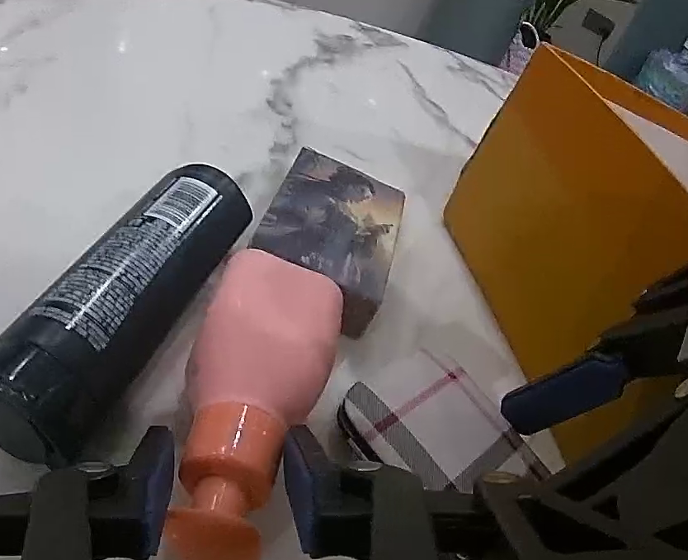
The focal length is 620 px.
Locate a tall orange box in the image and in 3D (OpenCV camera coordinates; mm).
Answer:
[547, 240], at (93, -18, 271)

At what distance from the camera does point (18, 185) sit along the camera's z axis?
0.23m

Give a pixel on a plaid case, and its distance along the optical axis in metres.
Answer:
(423,414), 0.205 metres

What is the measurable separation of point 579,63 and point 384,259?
0.15 metres

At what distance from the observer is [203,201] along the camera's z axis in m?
0.22

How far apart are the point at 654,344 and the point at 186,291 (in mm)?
152

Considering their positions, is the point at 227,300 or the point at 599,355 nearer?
the point at 227,300

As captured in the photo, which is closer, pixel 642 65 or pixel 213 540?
pixel 213 540

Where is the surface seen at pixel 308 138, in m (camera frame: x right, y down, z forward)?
(-0.019, -0.081, 0.349)

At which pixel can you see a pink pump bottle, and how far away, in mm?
[275,323], 167 mm

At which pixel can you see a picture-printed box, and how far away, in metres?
(341, 232), 0.255 metres

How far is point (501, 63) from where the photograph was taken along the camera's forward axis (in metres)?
1.77

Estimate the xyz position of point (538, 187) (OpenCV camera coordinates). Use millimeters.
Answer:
(92, -43, 277)

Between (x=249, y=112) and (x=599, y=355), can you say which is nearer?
(x=599, y=355)

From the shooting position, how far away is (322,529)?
0.320ft

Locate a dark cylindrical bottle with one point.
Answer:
(110, 306)

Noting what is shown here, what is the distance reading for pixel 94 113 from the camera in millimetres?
286

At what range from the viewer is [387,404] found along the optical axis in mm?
204

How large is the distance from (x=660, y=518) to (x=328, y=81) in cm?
38.0

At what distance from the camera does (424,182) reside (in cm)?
36.6

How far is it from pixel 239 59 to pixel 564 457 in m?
0.31

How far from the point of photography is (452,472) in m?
0.19
